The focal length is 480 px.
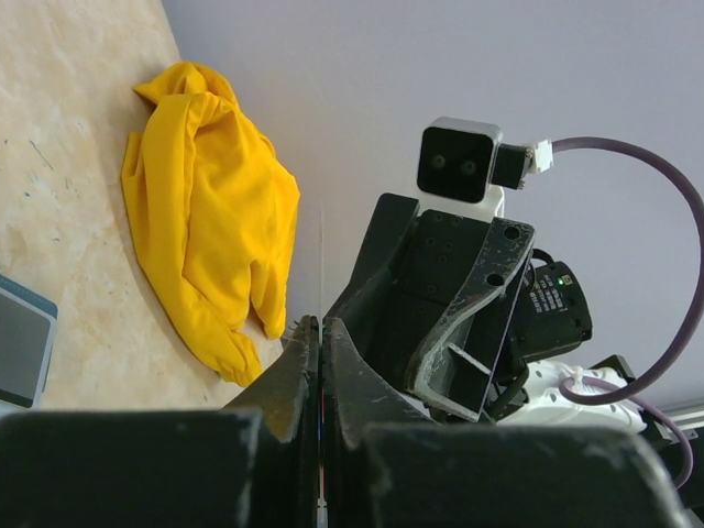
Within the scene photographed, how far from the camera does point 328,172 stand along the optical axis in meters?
0.74

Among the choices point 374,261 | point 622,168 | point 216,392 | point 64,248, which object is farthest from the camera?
point 622,168

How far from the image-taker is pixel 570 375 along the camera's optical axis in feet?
1.44

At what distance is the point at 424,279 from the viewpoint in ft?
0.84

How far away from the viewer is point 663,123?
2.270 ft

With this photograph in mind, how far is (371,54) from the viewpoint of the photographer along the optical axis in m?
0.70

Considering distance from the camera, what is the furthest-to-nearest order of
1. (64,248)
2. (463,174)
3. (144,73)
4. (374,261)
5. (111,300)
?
(144,73) > (111,300) > (64,248) > (463,174) > (374,261)

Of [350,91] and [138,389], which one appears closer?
[138,389]

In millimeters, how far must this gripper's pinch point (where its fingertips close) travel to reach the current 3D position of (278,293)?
474

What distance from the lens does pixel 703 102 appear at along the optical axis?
2.228ft

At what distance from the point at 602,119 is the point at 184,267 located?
2.017 ft

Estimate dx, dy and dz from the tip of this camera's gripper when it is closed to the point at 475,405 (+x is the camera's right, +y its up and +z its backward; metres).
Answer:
(0.067, -0.046, -0.074)

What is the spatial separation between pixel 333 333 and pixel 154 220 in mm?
323

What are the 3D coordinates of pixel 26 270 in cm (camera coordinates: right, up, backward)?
(-20.1, -0.4, -27.9)

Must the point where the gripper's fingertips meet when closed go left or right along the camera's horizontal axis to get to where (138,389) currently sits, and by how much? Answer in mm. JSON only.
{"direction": "left", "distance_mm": 156}

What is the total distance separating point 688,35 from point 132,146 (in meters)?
0.72

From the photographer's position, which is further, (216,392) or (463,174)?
(216,392)

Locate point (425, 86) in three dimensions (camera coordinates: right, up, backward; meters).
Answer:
(0.106, 0.261, -0.703)

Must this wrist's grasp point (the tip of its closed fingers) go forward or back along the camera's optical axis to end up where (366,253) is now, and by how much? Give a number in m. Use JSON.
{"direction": "forward", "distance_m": 0.093}

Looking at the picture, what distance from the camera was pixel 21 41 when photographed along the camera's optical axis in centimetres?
33.0

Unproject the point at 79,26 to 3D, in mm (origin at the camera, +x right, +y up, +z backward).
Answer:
(-249, 217, -415)

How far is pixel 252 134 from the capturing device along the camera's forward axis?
0.47m

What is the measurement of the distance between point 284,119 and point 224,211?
0.34 meters

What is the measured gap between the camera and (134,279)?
1.287 ft

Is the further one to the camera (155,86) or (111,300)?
(155,86)

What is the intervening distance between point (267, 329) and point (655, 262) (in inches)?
23.56

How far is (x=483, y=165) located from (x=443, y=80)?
48.3 cm
